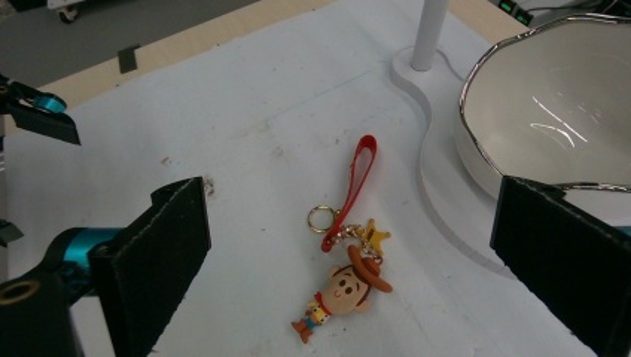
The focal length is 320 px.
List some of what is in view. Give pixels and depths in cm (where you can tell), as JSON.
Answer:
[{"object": "red woven strap", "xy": [354, 185], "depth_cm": 27.8}, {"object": "gold ring", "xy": [320, 219]}, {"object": "white bowl", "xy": [549, 95], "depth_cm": 24.6}]

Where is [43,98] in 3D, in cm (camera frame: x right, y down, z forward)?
(-18.5, -5.4, 21.9)

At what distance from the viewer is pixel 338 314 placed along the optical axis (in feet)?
0.747

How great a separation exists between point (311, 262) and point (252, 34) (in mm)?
288

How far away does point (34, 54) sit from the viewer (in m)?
1.428

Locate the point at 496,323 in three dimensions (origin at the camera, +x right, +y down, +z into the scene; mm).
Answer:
(122, 99, 217)

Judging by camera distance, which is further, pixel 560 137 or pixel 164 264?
pixel 560 137

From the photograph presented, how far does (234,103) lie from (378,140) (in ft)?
0.504

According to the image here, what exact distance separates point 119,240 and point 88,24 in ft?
6.281

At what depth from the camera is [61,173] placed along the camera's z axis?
310 mm

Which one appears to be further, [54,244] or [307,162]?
[307,162]

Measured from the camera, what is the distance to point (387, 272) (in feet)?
0.785

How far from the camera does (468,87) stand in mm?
225

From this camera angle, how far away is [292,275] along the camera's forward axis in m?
0.244

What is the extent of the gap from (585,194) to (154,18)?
1.759 meters

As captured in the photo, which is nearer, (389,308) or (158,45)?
(389,308)

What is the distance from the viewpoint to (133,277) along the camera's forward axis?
6.2 centimetres

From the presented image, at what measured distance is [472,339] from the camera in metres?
0.213
